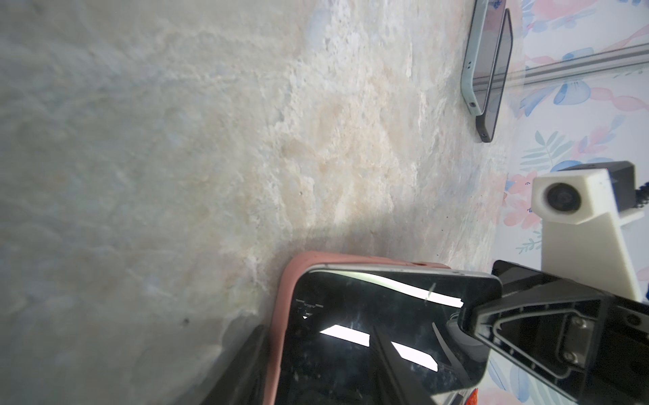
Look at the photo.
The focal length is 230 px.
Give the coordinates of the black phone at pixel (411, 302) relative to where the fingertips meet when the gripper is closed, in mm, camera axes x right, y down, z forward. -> [49, -4, 25]
